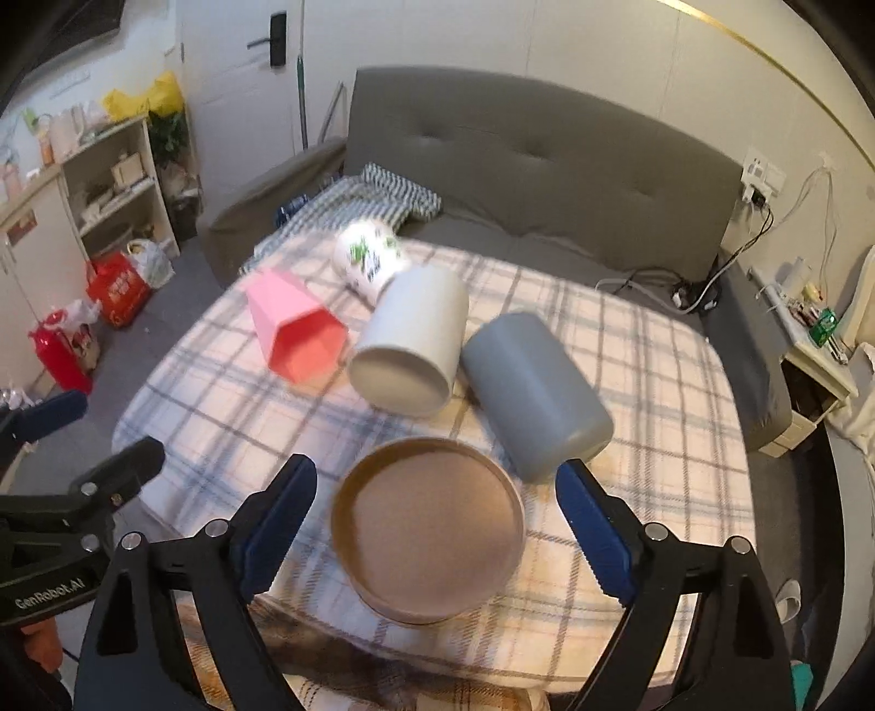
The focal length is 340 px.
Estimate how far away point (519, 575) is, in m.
0.172
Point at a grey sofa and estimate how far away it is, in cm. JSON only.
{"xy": [547, 164], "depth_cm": 72.8}
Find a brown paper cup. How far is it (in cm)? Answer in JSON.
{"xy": [430, 528], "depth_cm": 11.6}
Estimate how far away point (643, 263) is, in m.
0.771
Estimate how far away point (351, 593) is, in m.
0.159
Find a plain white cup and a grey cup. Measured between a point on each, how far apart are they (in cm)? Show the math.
Plain white cup: pixel (410, 345), depth ≈ 19.5 cm
Grey cup: pixel (534, 389), depth ≈ 19.2 cm
Difference in the image plane ≈ 7.6 cm
Depth difference = 19.5 - 19.2 = 0.3 cm
Straight-line distance = sqrt(difference in the image plane^2 + depth difference^2) = sqrt(7.6^2 + 0.3^2) = 7.6 cm
